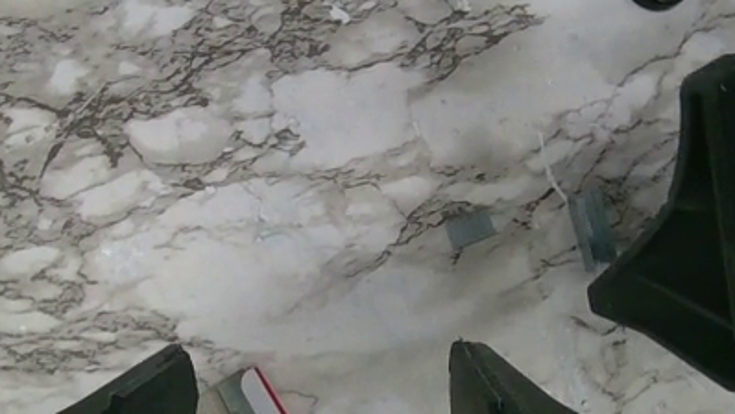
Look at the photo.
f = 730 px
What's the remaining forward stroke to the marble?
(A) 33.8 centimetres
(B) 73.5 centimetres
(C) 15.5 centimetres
(C)
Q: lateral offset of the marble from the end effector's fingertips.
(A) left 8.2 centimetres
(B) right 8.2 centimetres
(A)
